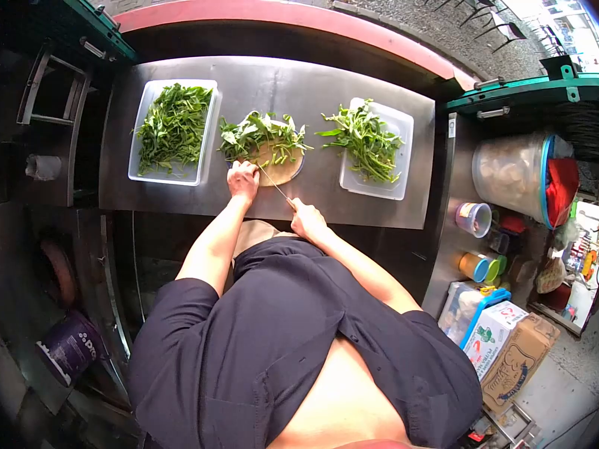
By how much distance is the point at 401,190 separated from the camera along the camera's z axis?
0.83m

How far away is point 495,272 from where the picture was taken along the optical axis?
3.168ft

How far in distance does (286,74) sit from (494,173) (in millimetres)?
934

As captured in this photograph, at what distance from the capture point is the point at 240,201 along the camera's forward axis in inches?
24.04

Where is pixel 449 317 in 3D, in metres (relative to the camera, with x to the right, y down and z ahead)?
(0.755, 0.474, 0.913)

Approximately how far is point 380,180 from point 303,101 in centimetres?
39.7

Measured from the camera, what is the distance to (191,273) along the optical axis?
0.36 m

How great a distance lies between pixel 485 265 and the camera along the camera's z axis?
844mm

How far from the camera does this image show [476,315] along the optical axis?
2.360ft

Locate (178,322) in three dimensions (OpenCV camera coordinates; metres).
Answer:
(-0.140, 0.113, 0.222)

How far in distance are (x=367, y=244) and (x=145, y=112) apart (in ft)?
5.22

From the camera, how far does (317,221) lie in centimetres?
62.1

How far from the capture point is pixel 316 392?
163mm

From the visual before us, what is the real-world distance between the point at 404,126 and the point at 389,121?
75 millimetres

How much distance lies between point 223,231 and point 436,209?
916 millimetres

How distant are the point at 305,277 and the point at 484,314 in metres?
0.89

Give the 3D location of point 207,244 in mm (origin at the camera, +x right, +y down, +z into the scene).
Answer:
(-179, 39, 421)

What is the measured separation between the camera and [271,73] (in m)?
0.68
